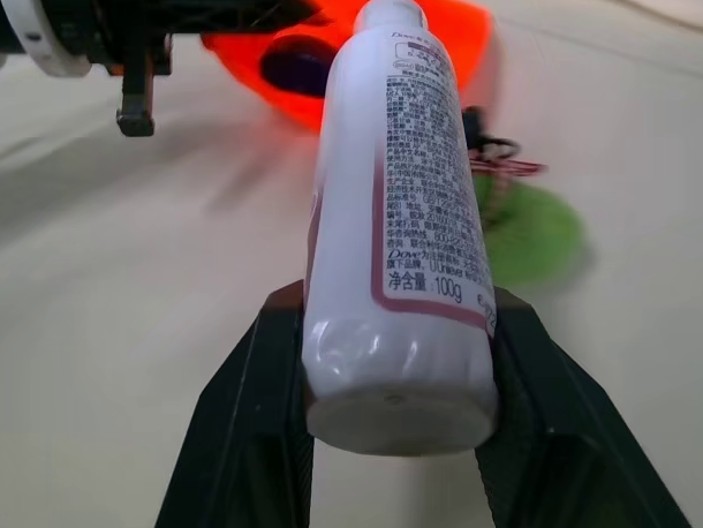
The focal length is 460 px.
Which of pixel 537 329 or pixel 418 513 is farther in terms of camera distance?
pixel 418 513

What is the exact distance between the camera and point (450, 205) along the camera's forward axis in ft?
0.25

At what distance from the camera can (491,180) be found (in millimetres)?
185

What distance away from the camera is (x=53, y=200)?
8.42 inches

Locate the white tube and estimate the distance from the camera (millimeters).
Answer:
(395, 220), 71 millimeters

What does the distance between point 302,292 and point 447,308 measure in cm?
2.5

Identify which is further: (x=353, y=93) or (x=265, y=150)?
(x=265, y=150)

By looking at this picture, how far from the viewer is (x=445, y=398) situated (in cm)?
6.1

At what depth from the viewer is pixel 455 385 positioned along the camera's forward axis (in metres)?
0.06

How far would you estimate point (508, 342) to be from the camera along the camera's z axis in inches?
2.65

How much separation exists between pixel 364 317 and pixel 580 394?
0.099ft

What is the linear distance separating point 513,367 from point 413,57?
0.248 ft

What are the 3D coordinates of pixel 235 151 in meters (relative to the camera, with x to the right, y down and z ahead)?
(-0.058, -0.057, 0.229)

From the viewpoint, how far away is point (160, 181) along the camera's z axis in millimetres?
218

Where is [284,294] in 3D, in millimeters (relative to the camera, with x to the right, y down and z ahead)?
(-12, 5, 78)

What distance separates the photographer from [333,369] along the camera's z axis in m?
0.06

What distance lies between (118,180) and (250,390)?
7.80 inches

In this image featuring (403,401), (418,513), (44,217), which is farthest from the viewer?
(44,217)
